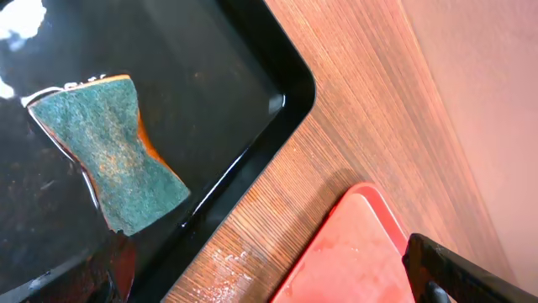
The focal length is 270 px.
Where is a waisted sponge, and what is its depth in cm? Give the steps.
Location: (113, 146)
Edge pixels: (73, 85), (159, 218)
Apparent span = √((159 − 73)² + (218 − 85)²) = 158 px
Actual span ≈ 8.9 cm
Distance = focal length × actual span ÷ apparent span = 270 × 8.9 ÷ 158 = 15.2 cm
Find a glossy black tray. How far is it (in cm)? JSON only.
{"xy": [253, 77], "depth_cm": 24.0}
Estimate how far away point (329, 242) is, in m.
0.297
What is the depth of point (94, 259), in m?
0.075
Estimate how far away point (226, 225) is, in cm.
23.2
